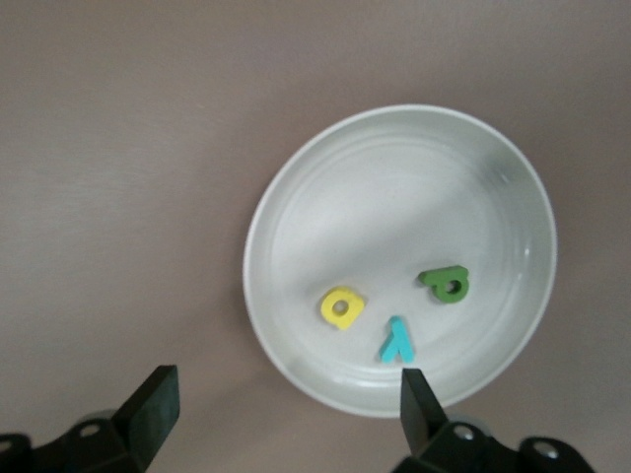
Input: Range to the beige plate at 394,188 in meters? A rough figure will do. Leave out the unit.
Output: 0.25
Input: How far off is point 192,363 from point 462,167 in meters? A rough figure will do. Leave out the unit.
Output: 0.22
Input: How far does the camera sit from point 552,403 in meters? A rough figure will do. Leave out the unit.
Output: 0.29
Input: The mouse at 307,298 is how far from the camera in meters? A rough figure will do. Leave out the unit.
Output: not in view
